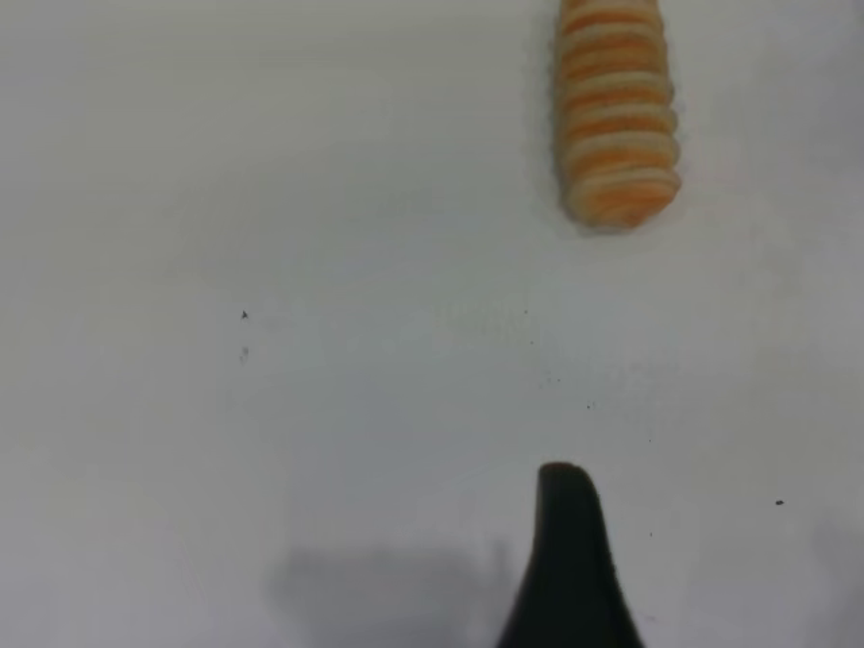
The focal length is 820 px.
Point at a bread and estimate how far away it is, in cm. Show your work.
Location: (616, 124)
Opposite edges: (556, 114), (674, 114)
Apparent size = 674 − 556 = 118 px
Real size ≈ 6.3 cm
Depth = focal length × real size ÷ apparent size = 820 × 6.3 ÷ 118 = 43.8 cm
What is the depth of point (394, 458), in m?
0.432
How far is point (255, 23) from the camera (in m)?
0.499
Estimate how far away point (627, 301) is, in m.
0.456
